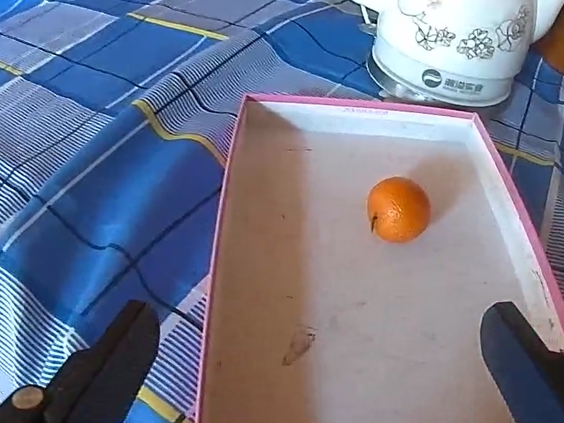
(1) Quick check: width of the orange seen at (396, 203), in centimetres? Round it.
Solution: 4
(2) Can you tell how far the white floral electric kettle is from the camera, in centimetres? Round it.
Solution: 33
